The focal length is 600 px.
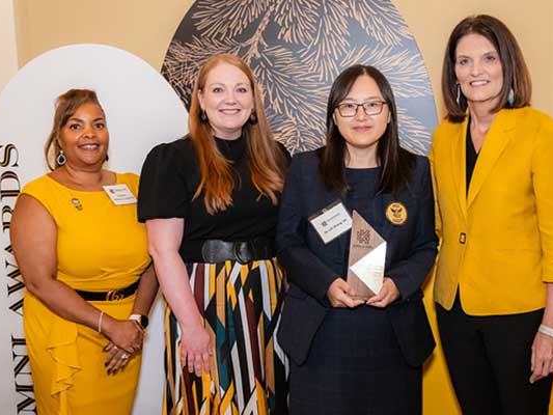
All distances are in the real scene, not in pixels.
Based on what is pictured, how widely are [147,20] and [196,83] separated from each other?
1080 millimetres

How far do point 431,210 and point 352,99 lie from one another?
468 mm

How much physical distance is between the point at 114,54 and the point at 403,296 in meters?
1.68

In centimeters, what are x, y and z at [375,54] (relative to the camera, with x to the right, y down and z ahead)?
(47, -72, 282)

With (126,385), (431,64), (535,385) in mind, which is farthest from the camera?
(431,64)

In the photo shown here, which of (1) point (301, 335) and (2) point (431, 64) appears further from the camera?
(2) point (431, 64)

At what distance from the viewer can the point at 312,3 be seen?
2.85 meters

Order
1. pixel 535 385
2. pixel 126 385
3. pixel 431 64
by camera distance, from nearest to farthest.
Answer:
pixel 535 385
pixel 126 385
pixel 431 64

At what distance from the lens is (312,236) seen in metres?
2.02

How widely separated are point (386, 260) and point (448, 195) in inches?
12.1

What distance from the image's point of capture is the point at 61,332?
2257mm

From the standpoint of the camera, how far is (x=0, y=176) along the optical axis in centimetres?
277

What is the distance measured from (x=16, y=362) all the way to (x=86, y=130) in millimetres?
1228

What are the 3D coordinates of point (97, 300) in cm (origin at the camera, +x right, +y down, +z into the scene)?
(-68, 35, 229)

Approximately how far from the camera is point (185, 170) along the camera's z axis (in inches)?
83.8

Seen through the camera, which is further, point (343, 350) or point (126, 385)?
point (126, 385)

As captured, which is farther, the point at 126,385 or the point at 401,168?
the point at 126,385

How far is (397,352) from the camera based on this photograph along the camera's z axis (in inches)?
79.1

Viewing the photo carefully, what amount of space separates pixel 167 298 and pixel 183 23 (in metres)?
1.54

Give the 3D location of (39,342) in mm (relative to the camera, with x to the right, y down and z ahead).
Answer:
(-902, 516, 2300)

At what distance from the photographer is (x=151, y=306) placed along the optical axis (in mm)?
2659

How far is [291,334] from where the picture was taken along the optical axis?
2037 millimetres

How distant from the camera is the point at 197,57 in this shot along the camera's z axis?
3.01 meters
